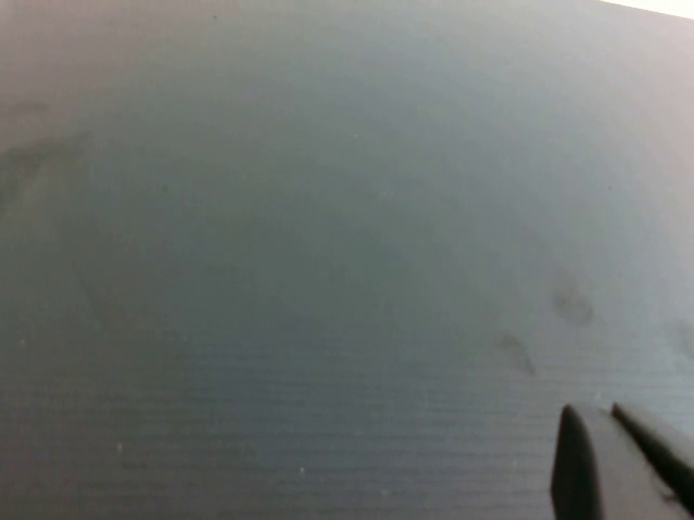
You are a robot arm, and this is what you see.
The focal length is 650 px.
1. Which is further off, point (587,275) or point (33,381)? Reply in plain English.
Between point (587,275) and point (33,381), the more distant from the lens is point (587,275).
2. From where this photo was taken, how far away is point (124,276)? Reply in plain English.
From where the picture was taken, point (124,276) is about 17.7 centimetres away.
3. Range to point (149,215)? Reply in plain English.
Point (149,215) has a depth from the camera of 19.6 centimetres.
